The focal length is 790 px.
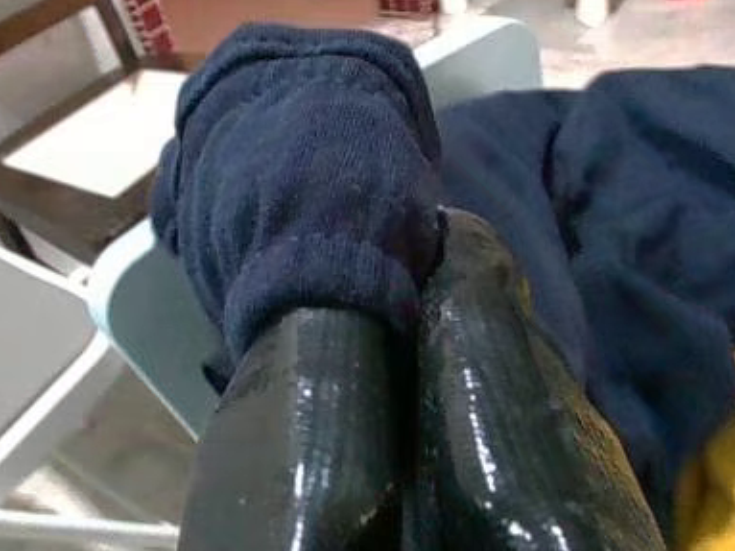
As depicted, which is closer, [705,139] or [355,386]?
[355,386]

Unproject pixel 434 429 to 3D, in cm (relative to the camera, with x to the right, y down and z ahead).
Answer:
(0.5, 1.2, 6.3)

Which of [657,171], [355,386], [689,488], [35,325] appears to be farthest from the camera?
[35,325]

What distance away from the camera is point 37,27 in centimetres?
112.5

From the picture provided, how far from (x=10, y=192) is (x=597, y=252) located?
87.6 centimetres

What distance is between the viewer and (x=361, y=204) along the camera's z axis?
0.249 ft

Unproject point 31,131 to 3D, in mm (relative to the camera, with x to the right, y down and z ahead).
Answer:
(-482, -206, 1101)

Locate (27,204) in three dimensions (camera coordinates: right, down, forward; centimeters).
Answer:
(-41.7, -8.7, 94.7)

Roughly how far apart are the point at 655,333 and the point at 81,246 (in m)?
0.743

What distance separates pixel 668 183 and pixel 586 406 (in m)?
0.285

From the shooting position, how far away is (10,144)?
108.3cm

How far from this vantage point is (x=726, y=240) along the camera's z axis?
11.55 inches

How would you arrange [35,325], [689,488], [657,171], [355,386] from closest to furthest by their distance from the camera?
[355,386] → [689,488] → [657,171] → [35,325]

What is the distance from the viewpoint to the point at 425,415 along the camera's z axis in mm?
64

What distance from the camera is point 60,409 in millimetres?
709

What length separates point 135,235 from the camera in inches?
17.46

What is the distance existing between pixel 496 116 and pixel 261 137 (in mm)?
295

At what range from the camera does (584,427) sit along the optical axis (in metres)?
0.063

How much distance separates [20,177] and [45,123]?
14.4 centimetres

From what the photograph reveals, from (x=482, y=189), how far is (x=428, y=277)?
0.721ft

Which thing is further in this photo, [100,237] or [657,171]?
[100,237]

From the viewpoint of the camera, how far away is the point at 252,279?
72mm

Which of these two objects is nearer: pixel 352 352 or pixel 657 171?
pixel 352 352
